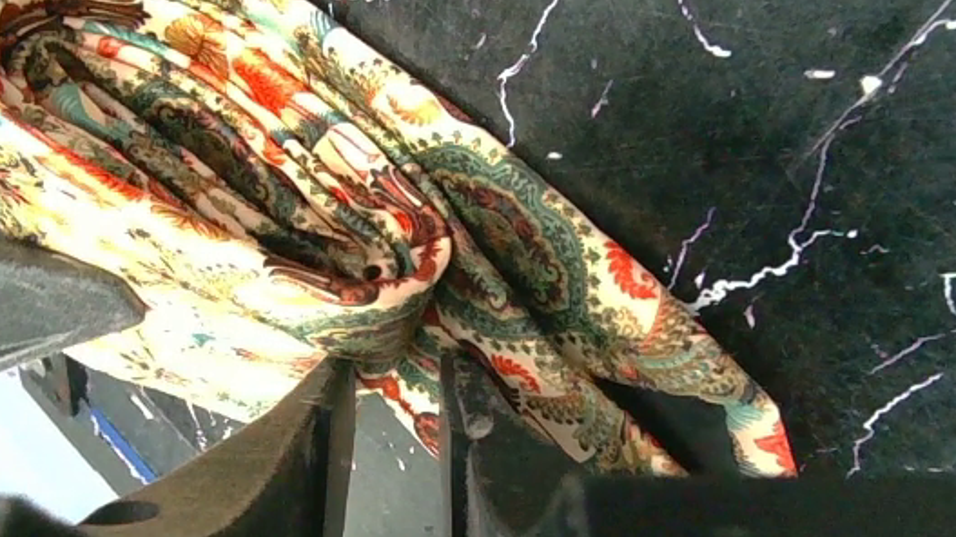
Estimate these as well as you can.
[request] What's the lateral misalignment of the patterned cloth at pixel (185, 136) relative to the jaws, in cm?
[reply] 3.5 centimetres left
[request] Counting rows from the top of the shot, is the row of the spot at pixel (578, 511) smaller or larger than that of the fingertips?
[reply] Larger
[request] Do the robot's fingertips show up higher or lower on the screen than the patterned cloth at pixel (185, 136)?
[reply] Lower
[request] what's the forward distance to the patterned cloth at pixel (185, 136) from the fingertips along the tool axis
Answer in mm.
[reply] Roughly 24 millimetres
